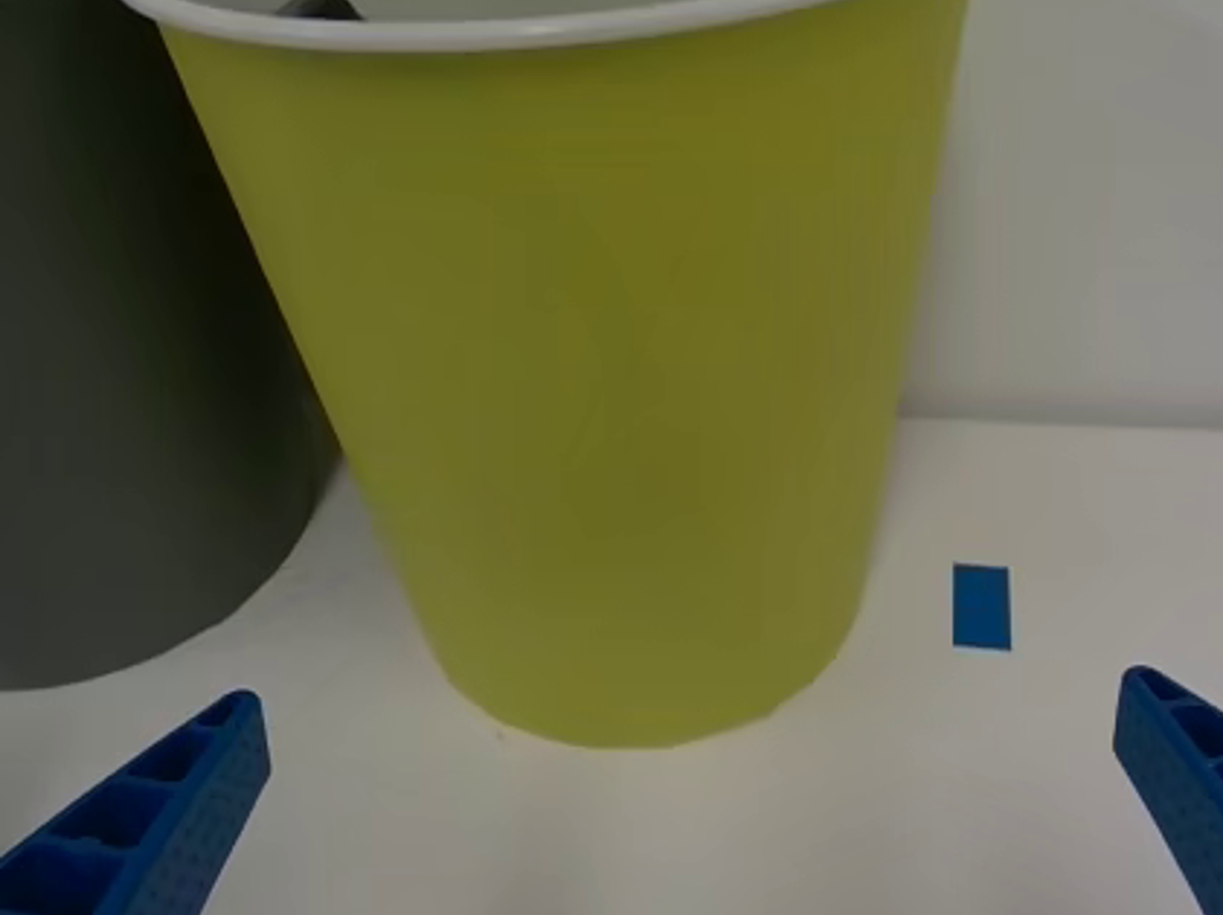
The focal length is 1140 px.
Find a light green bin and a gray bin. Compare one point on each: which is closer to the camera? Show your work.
Light green bin: pixel (626, 323), depth ~ 24.1 cm
Gray bin: pixel (132, 323), depth ~ 32.5 cm
Comparison: 24.1 < 32.5
Closer to the camera: light green bin
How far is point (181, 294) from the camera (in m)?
0.339
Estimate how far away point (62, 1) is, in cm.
27.0
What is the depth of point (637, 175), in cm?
21.5
